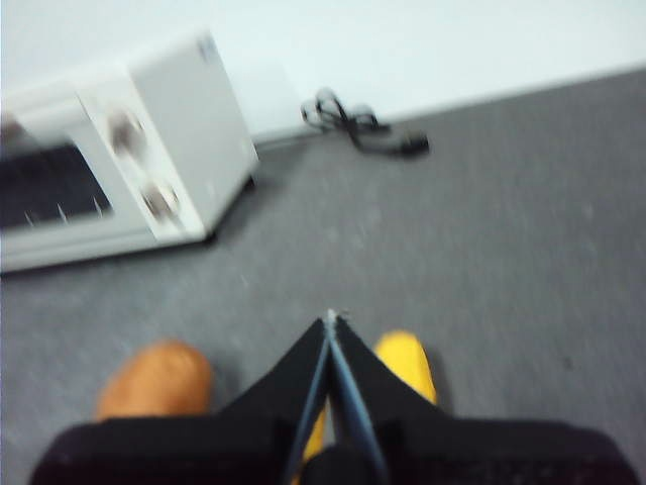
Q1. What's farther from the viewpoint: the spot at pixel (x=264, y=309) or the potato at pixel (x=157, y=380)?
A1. spot at pixel (x=264, y=309)

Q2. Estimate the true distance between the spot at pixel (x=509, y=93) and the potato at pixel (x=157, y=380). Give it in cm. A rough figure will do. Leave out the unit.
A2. 65

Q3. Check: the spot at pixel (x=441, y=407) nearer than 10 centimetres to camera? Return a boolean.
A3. false

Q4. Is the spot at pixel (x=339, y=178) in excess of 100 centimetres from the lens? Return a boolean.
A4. false

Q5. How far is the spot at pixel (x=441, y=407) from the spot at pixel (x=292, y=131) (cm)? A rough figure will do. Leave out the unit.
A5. 61

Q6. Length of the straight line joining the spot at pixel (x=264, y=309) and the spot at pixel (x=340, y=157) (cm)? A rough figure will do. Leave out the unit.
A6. 34

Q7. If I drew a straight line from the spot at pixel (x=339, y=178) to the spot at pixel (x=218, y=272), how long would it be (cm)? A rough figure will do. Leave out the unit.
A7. 22

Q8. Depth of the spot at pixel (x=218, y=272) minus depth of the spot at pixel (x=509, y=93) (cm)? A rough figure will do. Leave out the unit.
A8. -22

